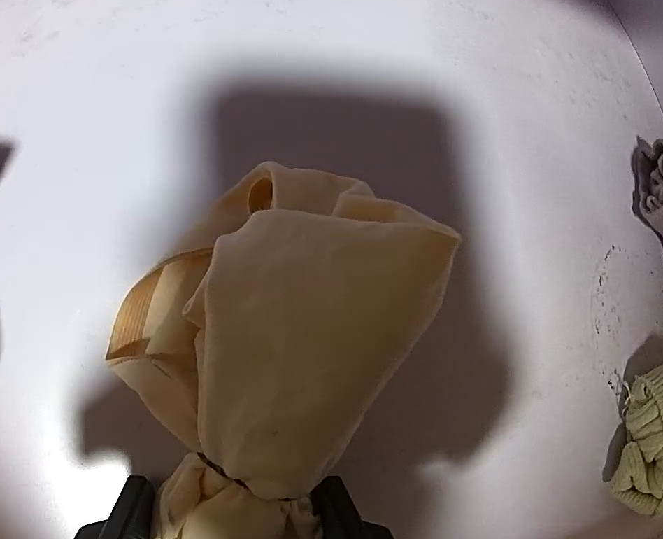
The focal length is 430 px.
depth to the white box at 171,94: 125mm
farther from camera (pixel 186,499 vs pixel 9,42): Pixel 9,42
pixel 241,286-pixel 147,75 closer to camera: Pixel 241,286
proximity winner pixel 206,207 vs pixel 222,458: Pixel 222,458
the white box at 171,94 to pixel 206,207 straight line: 41mm
